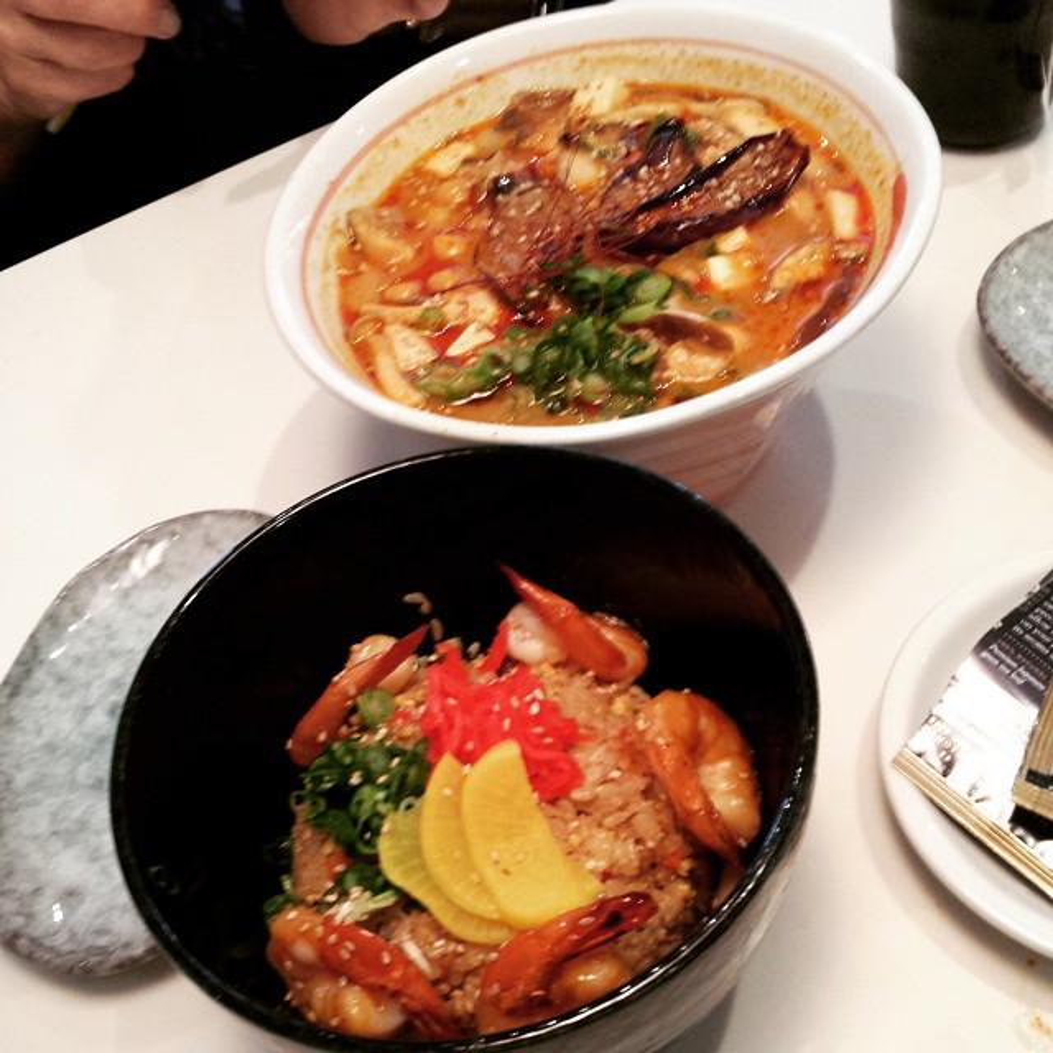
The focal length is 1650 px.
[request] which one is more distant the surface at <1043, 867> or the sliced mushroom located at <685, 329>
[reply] the sliced mushroom located at <685, 329>
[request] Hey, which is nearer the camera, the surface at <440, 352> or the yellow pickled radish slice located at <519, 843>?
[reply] the yellow pickled radish slice located at <519, 843>
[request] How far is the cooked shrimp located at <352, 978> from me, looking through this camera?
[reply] 37.2 cm
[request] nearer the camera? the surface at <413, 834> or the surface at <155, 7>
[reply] the surface at <413, 834>
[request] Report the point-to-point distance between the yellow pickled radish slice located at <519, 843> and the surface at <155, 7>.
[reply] 40.5 cm
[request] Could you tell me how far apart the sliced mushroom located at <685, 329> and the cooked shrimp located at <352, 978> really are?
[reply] 22.3 cm
